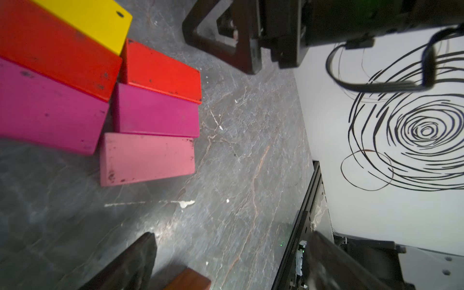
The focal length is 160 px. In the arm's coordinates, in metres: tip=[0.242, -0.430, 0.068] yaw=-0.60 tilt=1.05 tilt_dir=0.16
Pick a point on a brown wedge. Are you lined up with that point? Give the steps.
Brown wedge: at (187, 280)
Where the gripper would land if lowered vertically: (173, 221)
Gap right in the image ≈ 0.007 m
Gap up in the image ≈ -0.039 m
Image right, in the arm's axes = (cos(yaw), sin(yaw)) = (cos(-0.60), sin(-0.60)) = (0.825, -0.565)
Image up, in the arm's axes = (-sin(yaw), cos(yaw)) = (0.565, 0.825)
Move = gap right * image right + gap up * image up = 0.007 * (0.825, -0.565) + (-0.039) * (0.565, 0.825) = (-0.016, -0.036) m
Goal = tip + move = (0.242, -0.430) + (-0.016, -0.036) = (0.226, -0.466) m
Length of the move = sqrt((-0.016)^2 + (-0.036)^2) = 0.039 m
Lined up (within 0.02 m)? 0.039 >= 0.02, so no
